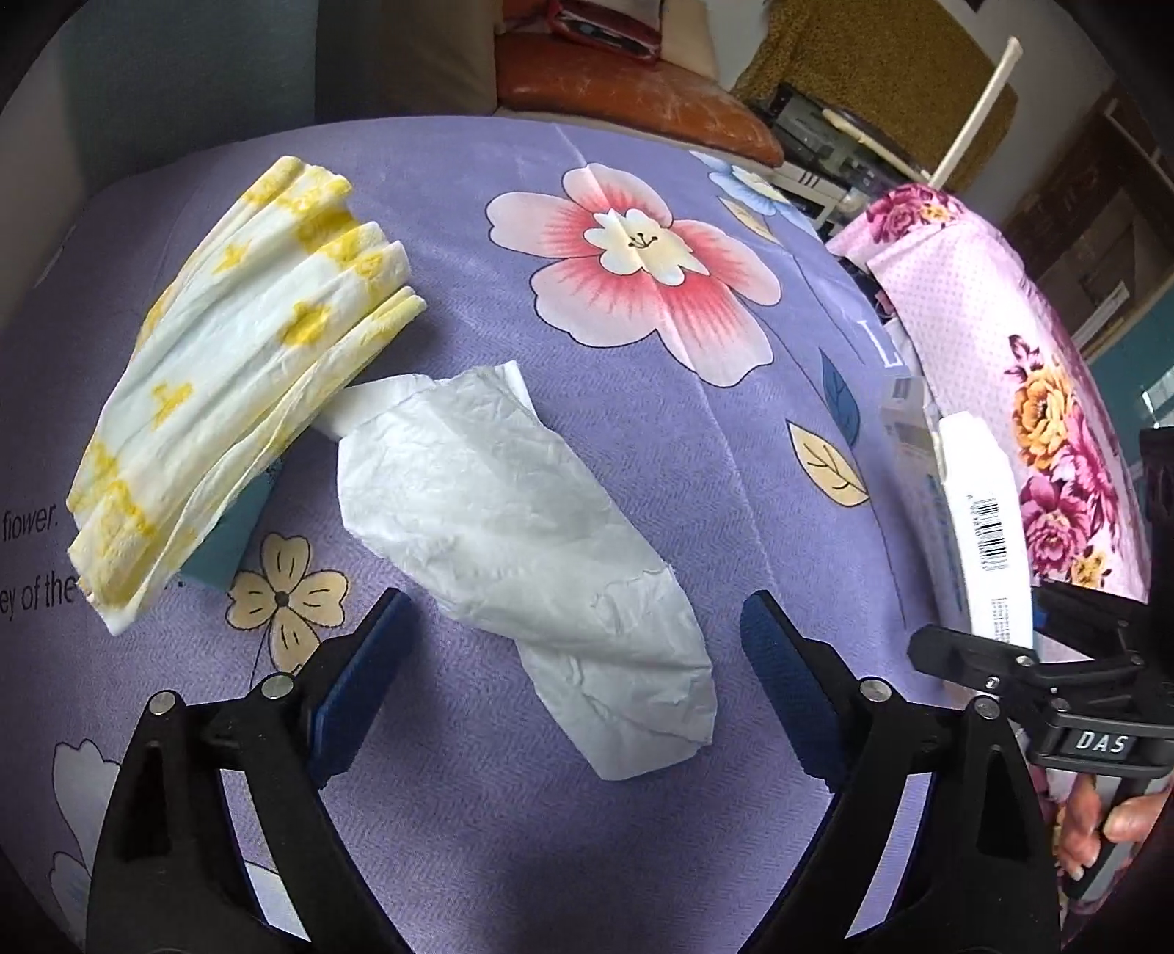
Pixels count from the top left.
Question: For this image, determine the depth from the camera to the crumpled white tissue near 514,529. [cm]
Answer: 10.4

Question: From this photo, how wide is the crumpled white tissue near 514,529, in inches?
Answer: 1.9

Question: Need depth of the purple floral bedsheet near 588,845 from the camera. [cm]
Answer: 9.8

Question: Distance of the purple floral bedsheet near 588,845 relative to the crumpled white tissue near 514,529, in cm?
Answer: 9.6

